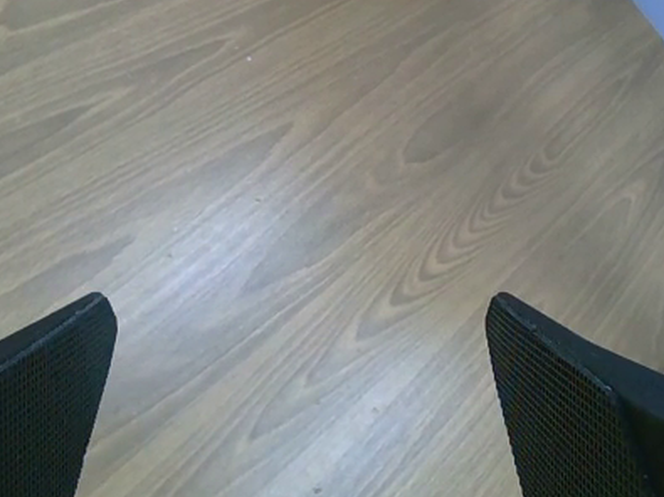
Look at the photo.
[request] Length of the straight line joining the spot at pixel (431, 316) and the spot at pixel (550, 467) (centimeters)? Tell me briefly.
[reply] Somewhere around 33.1cm.
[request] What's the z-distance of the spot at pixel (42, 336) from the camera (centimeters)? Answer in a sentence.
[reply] I'd estimate 11.4cm.
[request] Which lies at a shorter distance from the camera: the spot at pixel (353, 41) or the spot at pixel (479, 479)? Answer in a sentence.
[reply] It looks like the spot at pixel (479, 479) is nearer.
